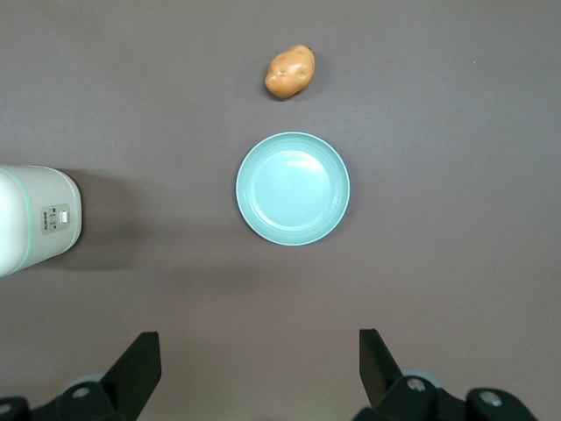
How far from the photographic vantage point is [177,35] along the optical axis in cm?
58.6

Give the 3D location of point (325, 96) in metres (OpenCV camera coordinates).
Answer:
(0.073, -0.201, 0.595)

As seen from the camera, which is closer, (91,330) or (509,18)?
(509,18)

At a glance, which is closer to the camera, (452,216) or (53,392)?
(452,216)

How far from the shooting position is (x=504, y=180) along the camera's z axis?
1.995 feet

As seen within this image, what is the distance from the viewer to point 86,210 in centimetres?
62.1

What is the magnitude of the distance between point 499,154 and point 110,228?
724mm

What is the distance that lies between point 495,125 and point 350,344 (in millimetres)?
481

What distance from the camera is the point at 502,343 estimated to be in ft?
2.108

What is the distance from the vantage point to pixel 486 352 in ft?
2.116

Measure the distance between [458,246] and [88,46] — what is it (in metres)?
0.760

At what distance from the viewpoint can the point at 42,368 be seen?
0.656 meters

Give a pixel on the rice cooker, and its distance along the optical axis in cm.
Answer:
[35, 220], 48.5 cm

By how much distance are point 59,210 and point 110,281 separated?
166 millimetres

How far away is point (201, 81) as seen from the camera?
59.4cm

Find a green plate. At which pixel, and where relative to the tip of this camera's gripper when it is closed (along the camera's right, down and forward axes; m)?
(294, 188), offset (0.027, -0.094, 0.451)

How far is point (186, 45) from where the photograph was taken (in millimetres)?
588

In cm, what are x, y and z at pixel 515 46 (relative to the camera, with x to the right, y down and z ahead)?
(40.3, -28.7, 58.2)
